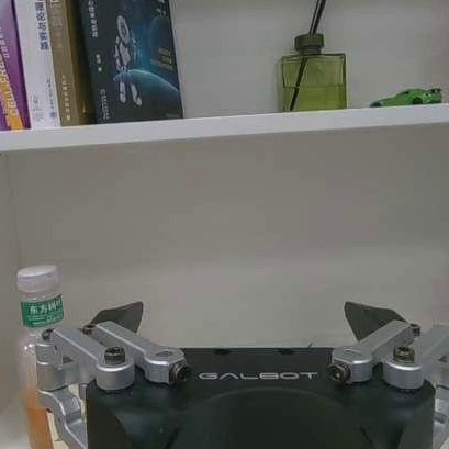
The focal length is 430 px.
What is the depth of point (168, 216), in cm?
65.5
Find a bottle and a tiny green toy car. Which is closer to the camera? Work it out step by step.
Bottle: pixel (312, 76), depth ≈ 60.0 cm
Tiny green toy car: pixel (414, 96), depth ≈ 45.5 cm
Comparison: 45.5 < 60.0
Answer: tiny green toy car
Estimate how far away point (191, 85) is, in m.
0.622
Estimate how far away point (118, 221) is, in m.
0.650
